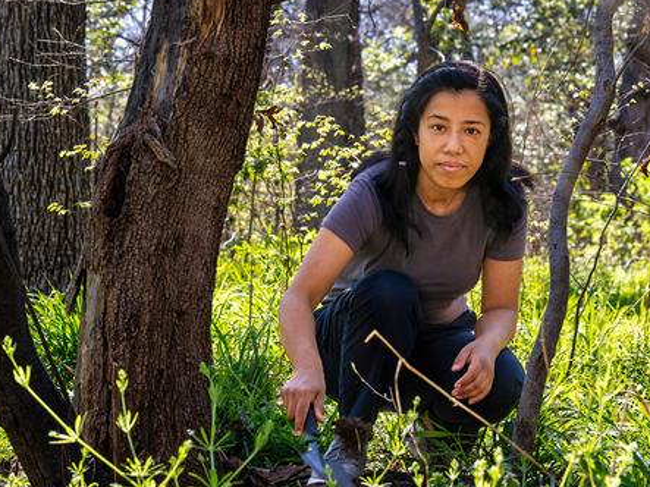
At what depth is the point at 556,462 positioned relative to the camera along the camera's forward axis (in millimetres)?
3081

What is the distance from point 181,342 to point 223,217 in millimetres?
371

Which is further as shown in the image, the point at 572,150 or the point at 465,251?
the point at 465,251

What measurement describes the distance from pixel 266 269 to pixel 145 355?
289 centimetres

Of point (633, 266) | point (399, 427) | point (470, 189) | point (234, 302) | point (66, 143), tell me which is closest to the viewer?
point (399, 427)

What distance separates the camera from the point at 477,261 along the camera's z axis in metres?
3.32

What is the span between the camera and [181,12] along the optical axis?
2961 mm

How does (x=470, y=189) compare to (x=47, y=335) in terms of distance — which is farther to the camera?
(x=47, y=335)

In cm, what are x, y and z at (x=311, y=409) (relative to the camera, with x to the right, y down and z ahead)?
(-3, 43, 286)

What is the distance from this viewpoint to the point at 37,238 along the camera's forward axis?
6.51 m

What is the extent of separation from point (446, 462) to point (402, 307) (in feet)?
1.53

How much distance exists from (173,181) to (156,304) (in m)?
0.33

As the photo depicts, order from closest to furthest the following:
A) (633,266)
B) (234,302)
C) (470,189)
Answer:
(470,189), (234,302), (633,266)

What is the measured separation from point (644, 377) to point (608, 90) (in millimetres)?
1588

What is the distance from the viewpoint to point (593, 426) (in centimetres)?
312

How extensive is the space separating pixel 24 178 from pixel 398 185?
3.91 metres

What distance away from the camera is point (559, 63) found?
13.3 m

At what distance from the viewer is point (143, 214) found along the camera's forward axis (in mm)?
2924

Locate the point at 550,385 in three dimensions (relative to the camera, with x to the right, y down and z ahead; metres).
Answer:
(0.78, 0.49, 3.83)

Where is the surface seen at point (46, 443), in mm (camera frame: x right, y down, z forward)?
(-703, 506, 2855)

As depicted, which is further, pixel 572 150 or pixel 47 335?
pixel 47 335

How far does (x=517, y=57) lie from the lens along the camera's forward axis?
7.24 m

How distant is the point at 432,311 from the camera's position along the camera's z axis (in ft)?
11.2
